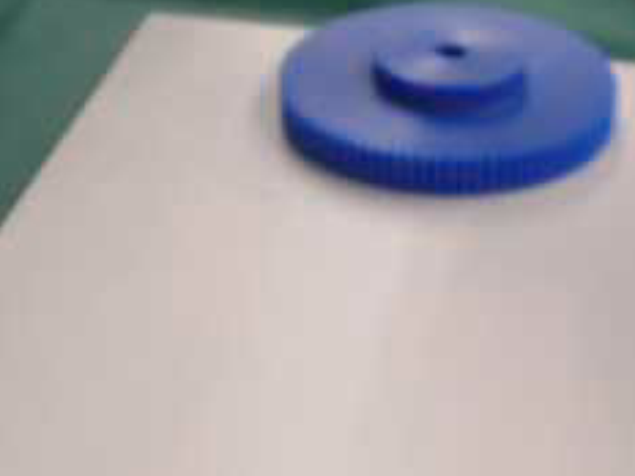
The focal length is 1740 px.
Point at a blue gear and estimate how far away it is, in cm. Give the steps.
Position in the image: (420, 99)
Edge pixels: (283, 98), (614, 98)
Span in the image = 614 - 283 = 331 px
Real span ~ 11.9 cm
Distance from the camera = focal length * real span / span in the image = 1740 * 11.9 / 331 = 62.6 cm
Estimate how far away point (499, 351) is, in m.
0.530
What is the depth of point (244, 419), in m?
0.495
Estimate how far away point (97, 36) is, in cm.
68.7
